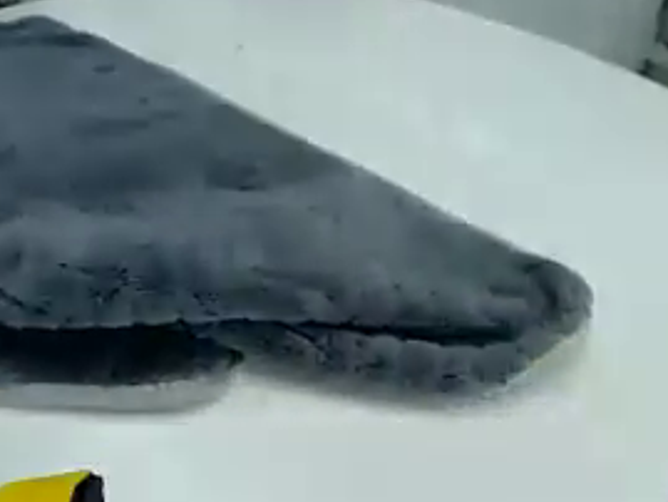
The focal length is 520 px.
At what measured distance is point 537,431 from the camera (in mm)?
172

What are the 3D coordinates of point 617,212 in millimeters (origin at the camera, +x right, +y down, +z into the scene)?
(191, -26, 321)

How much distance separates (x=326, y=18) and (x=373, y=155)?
0.43 meters

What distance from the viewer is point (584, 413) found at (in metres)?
0.18

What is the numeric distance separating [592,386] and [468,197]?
14.4 cm

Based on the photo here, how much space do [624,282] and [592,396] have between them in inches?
3.77

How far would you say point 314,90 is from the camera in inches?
16.43

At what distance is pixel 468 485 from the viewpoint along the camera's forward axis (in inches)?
5.98

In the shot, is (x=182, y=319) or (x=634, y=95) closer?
(x=182, y=319)

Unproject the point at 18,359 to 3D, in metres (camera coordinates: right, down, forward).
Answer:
(-0.114, 0.038, 0.162)

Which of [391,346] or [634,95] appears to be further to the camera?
[634,95]

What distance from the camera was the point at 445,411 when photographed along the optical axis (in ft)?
0.58

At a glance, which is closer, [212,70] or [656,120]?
[212,70]

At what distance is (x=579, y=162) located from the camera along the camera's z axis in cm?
37.9

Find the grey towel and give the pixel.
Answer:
(125, 212)

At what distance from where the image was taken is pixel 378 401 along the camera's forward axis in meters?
0.18

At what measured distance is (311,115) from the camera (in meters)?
0.37

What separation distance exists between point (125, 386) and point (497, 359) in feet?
0.43
